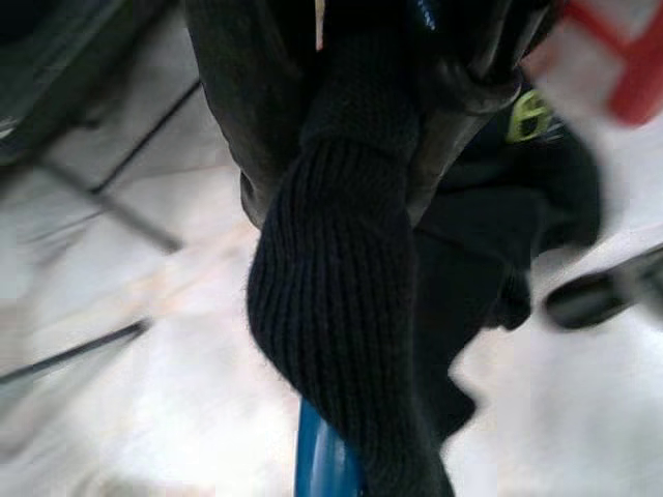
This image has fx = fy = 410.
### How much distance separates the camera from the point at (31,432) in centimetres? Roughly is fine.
92 centimeters

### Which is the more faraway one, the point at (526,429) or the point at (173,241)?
The point at (173,241)

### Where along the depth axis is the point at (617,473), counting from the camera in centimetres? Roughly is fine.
56 centimeters

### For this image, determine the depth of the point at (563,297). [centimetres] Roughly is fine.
62 centimeters

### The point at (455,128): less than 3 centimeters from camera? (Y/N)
N

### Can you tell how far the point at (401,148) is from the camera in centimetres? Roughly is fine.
6 centimeters

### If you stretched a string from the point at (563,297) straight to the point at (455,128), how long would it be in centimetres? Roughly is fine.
65 centimeters

